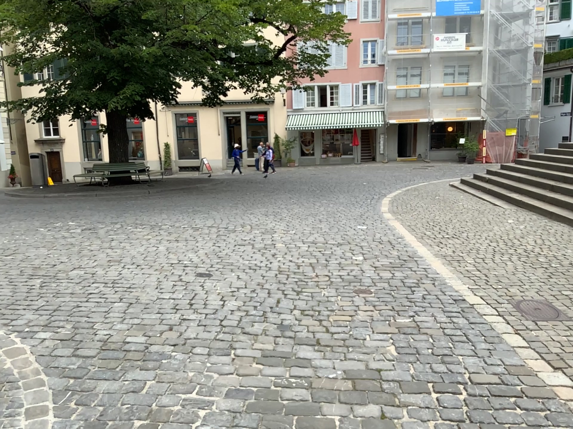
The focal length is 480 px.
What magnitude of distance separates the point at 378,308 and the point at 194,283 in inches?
73.3

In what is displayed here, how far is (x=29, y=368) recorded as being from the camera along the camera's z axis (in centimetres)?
307

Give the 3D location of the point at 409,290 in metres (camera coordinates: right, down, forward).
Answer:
(1.27, 0.75, 4.77)

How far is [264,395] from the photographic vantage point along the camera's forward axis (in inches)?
110

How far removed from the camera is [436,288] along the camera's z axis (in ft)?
15.8

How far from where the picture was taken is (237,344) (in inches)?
138

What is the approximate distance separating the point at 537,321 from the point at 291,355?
2131 mm

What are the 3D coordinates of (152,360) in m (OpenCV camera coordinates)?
(-0.86, 0.97, 3.20)

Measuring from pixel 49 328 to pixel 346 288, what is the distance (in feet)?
8.89

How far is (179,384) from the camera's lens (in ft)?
9.47

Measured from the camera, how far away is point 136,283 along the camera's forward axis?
4891 mm

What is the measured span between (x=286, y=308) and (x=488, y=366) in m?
1.72

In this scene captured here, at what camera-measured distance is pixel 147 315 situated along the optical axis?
13.2 ft

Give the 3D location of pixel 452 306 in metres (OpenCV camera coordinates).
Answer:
(1.53, 0.82, 4.32)

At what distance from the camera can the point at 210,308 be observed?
13.8ft

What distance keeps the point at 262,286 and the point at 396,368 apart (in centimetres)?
199

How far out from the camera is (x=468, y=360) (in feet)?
10.7
